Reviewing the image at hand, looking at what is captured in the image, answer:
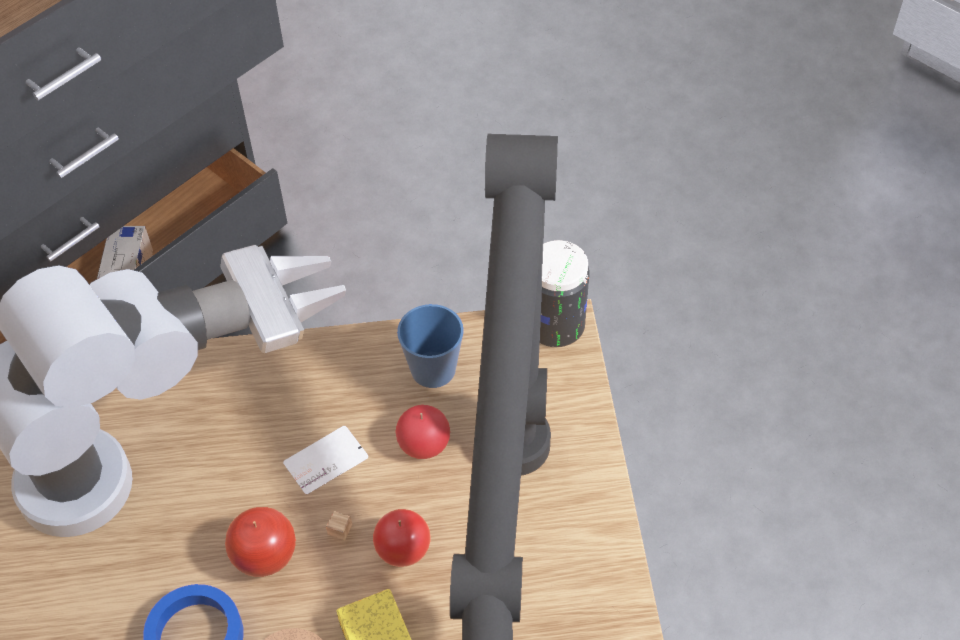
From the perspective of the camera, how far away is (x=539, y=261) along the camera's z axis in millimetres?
1338

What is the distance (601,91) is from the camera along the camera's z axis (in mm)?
2772

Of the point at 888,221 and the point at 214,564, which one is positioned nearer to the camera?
the point at 214,564

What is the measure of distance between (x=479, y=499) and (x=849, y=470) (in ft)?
3.737

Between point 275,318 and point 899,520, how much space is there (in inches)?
46.66

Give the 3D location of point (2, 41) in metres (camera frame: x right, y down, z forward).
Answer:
(-0.598, -0.349, 1.652)

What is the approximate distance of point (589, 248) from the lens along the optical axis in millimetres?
2520

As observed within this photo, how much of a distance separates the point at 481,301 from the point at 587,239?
0.251 meters

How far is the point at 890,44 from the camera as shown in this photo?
9.331 ft

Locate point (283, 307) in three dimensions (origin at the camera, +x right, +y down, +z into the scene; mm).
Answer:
(-225, -14, 1513)

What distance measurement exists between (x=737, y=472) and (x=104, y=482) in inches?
44.66

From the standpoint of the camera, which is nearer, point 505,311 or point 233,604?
point 505,311

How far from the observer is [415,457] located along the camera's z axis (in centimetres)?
151.8

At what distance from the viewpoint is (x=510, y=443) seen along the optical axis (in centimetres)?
127.3

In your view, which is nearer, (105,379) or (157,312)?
(105,379)

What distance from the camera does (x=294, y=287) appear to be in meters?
2.474

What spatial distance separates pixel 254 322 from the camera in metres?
1.496
